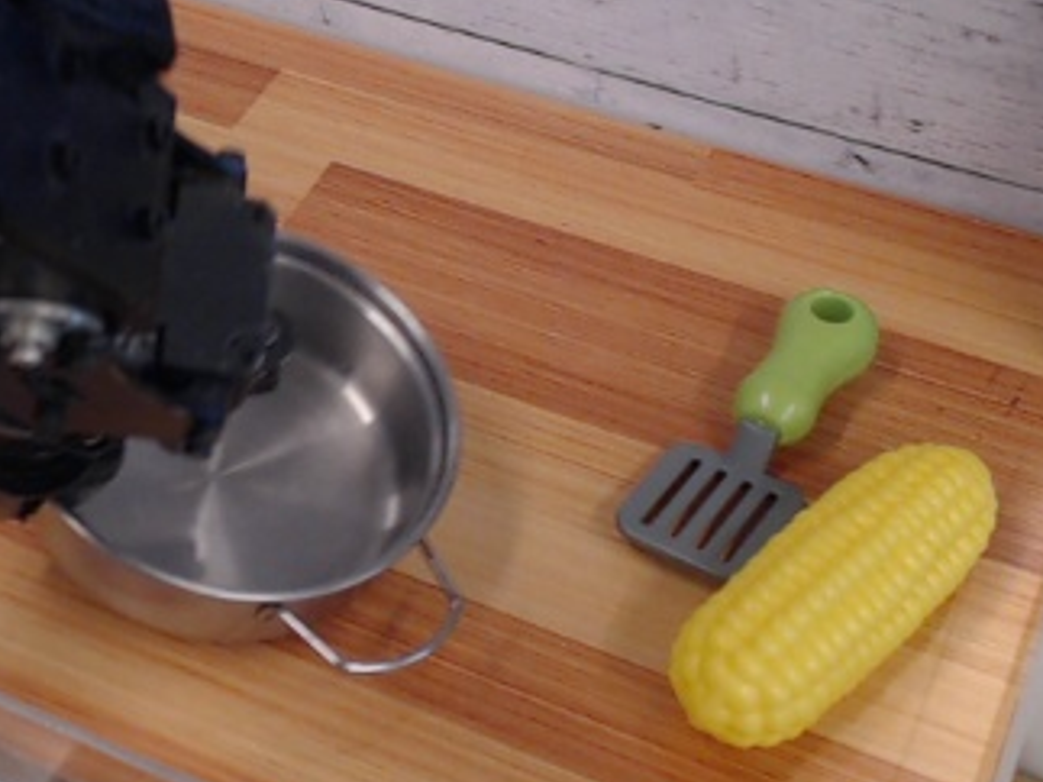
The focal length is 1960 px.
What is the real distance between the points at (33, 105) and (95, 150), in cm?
1.6
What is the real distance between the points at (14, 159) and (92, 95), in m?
0.023
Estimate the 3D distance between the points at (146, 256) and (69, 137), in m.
0.024
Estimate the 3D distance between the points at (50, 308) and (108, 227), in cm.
1.9
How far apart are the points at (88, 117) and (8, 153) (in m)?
0.022
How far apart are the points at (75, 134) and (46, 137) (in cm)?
0.8
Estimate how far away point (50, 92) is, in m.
0.230
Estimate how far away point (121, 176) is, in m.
0.247
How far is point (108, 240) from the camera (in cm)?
24.2
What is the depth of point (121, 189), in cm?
24.7
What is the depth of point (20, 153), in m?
0.222
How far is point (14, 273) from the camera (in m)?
0.243
